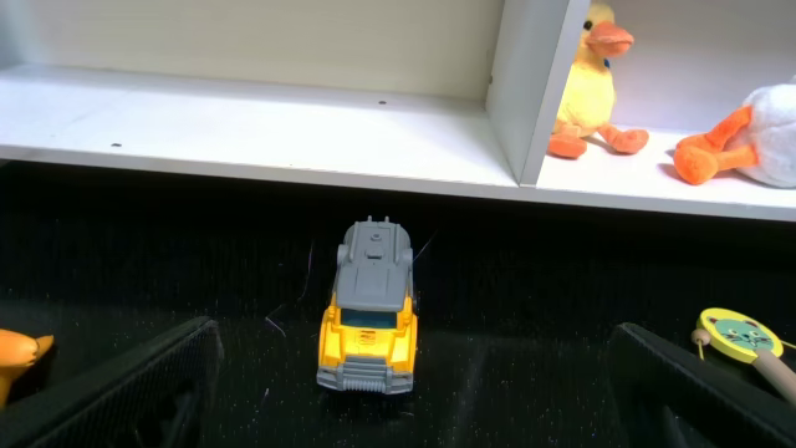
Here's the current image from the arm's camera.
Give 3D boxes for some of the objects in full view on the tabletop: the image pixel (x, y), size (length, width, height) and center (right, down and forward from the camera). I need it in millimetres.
- yellow toy truck: [368, 330], [89, 55, 74], [-17, 57, 256] mm

